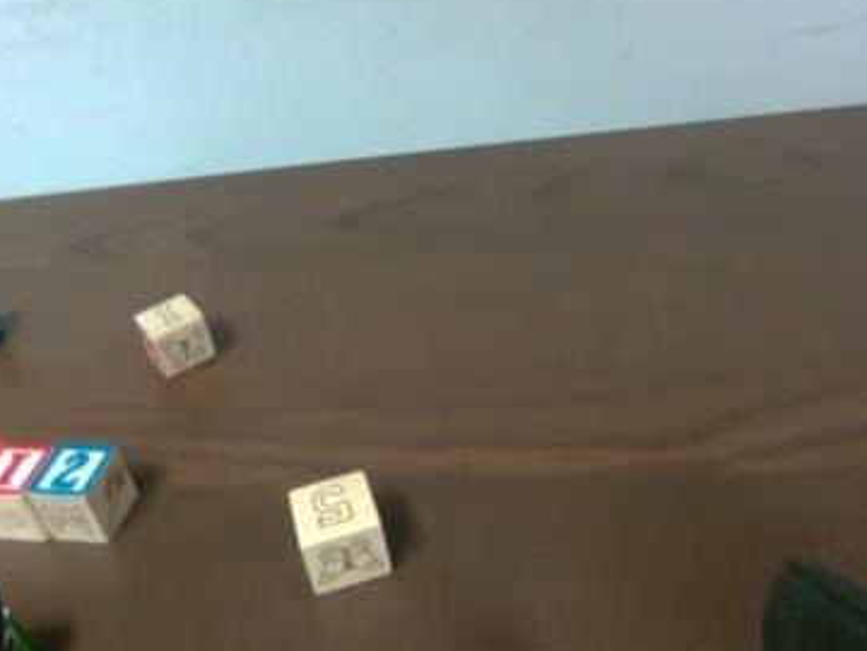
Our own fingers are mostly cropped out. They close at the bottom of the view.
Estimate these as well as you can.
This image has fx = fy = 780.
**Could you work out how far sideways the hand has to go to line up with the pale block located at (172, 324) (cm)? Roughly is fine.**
Left: 11 cm.

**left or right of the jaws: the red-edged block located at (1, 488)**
Left.

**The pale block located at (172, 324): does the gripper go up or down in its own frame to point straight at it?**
Down.

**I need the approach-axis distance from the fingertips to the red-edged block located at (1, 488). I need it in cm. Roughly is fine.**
20 cm.

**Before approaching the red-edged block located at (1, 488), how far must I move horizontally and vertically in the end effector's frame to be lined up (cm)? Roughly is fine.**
Left: 16 cm, then down: 12 cm.

